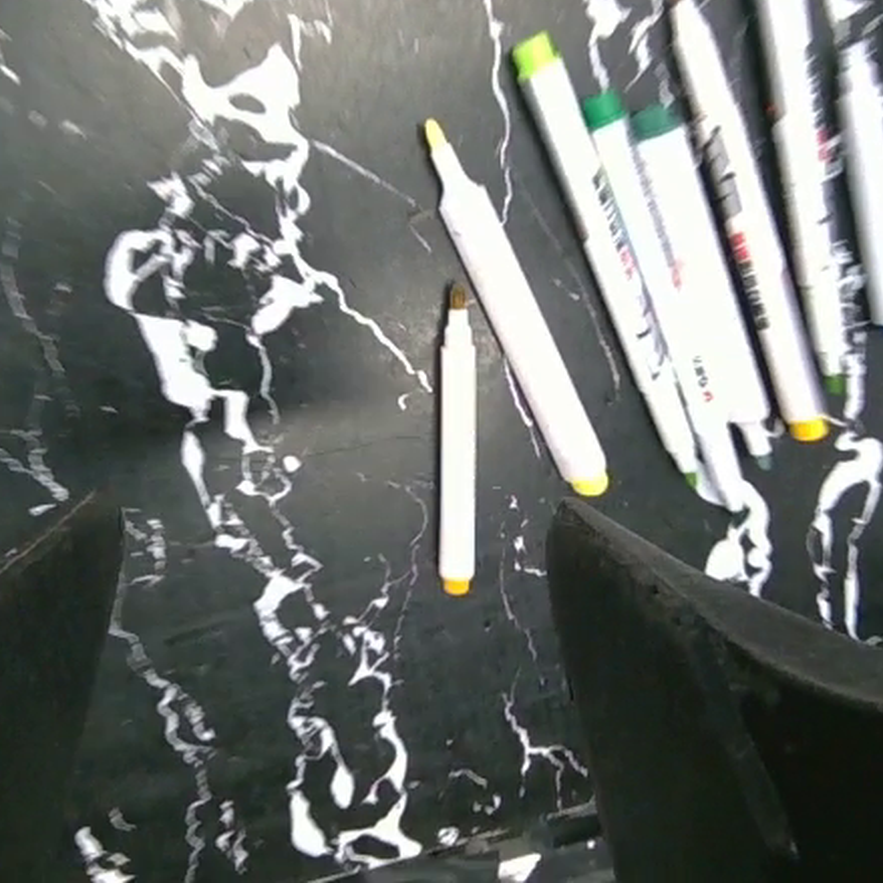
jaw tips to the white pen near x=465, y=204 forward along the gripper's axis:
101 mm
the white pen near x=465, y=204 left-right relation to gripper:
right
